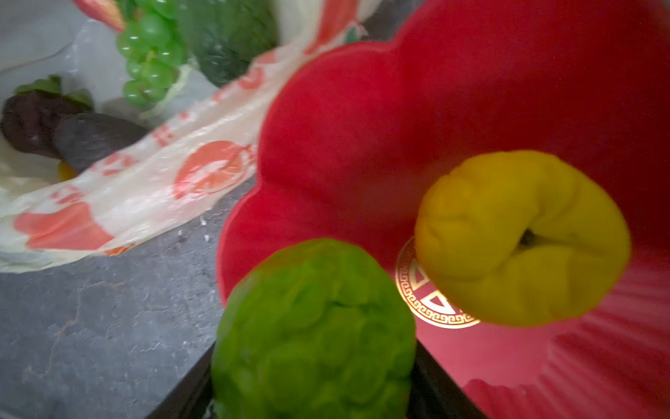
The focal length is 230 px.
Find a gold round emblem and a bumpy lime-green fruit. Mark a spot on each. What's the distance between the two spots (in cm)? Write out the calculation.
Gold round emblem: at (426, 301), depth ≈ 14.8 cm
Bumpy lime-green fruit: at (315, 350), depth ≈ 6.3 cm
Offset across the image ≈ 7.1 cm
Depth offset = 14.8 - 6.3 = 8.5 cm
Distance = sqrt(offset across the image^2 + depth offset^2) = sqrt(7.1^2 + 8.5^2) = 11.1 cm
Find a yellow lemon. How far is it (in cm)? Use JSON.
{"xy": [522, 243], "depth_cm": 8.6}
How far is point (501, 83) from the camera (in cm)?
11.0
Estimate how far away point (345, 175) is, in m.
0.145
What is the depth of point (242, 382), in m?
0.061
